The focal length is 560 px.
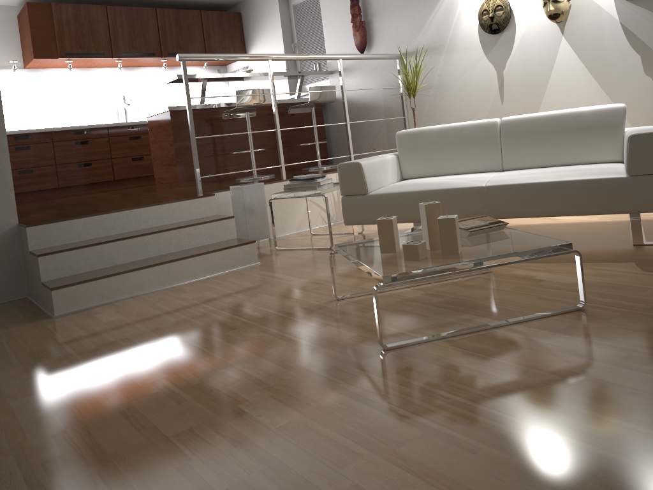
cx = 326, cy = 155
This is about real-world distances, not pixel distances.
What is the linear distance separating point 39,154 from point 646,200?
5894 millimetres

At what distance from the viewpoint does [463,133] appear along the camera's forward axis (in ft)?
12.3

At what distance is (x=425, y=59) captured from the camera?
17.4ft

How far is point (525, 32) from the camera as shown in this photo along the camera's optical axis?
4435mm

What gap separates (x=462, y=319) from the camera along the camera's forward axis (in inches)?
81.8

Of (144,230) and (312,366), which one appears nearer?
(312,366)

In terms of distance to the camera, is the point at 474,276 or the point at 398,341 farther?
the point at 474,276

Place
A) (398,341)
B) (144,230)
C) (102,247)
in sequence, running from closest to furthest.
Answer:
(398,341)
(102,247)
(144,230)

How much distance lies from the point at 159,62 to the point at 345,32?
2727 mm

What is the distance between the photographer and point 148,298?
9.81 feet

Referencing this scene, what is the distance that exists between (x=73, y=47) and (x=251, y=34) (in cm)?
230

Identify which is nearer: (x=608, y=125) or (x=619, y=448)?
(x=619, y=448)

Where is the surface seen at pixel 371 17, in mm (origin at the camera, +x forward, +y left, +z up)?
(5799, -467, 1433)

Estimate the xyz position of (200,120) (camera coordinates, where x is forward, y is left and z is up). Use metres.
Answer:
(5.57, 1.26, 0.35)

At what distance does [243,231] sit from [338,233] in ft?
2.42

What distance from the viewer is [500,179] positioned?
10.2 feet

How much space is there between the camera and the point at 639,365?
5.06 ft

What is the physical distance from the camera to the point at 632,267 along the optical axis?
2.49m

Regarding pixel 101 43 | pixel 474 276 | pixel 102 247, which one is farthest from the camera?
pixel 101 43

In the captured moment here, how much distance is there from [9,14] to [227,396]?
6.56 m

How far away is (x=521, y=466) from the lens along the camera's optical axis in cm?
116

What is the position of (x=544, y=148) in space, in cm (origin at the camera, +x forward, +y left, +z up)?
(347, -136, 5)

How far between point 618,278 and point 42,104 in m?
6.59
